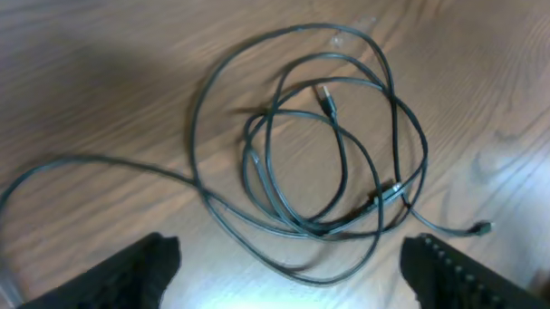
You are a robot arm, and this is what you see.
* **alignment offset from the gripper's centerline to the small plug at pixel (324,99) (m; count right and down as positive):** [0.035, 0.020]
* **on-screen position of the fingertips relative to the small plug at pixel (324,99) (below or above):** below
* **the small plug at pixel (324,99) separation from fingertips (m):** 0.235
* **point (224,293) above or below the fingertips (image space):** below
